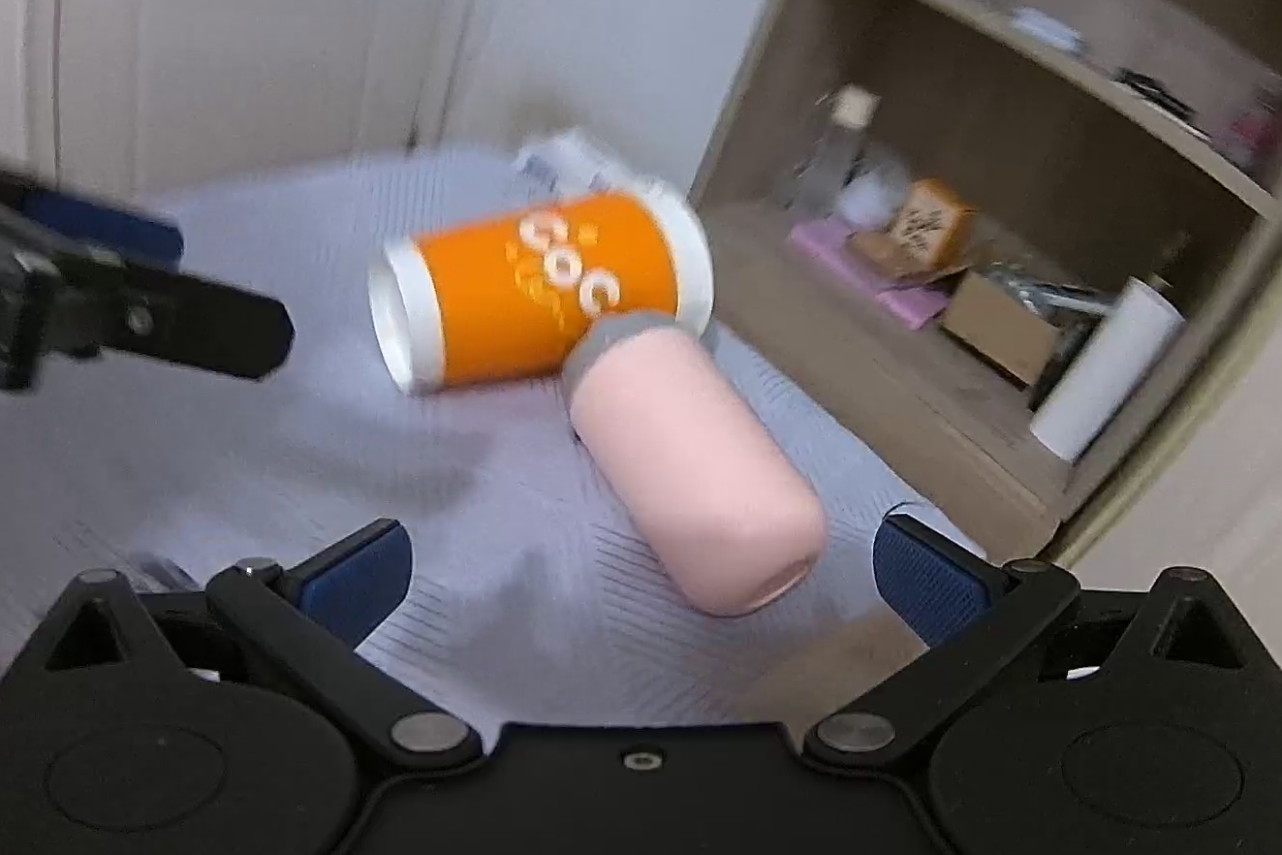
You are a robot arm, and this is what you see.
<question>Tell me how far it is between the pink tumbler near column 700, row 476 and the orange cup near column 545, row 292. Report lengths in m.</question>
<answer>0.099m.</answer>
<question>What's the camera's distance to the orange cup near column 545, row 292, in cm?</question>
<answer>29.4cm.</answer>
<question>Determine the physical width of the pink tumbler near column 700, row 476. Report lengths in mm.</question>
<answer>63mm.</answer>
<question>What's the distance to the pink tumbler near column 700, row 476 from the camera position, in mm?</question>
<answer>260mm.</answer>
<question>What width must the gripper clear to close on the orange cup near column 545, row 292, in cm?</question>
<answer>7.2cm.</answer>
